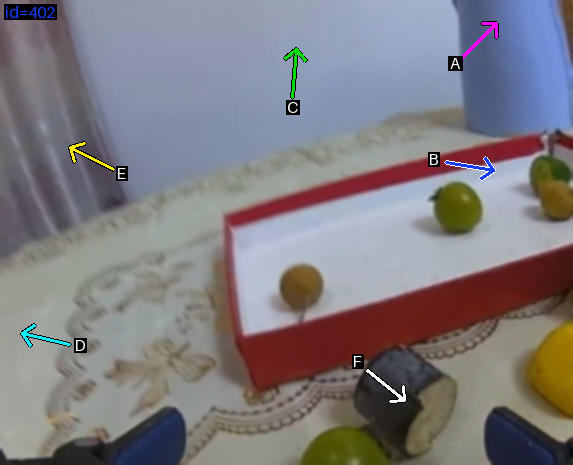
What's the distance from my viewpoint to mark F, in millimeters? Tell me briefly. I'd say 161 mm.
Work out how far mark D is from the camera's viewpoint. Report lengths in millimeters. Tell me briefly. Approximately 361 mm.
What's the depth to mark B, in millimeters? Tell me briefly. The depth is 396 mm.
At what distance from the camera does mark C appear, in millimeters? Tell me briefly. Estimated at 1168 mm.
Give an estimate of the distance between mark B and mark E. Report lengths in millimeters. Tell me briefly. They're about 1144 mm apart.
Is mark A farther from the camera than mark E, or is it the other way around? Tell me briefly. Mark E sits farther back.
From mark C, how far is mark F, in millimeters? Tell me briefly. They're about 1140 mm apart.
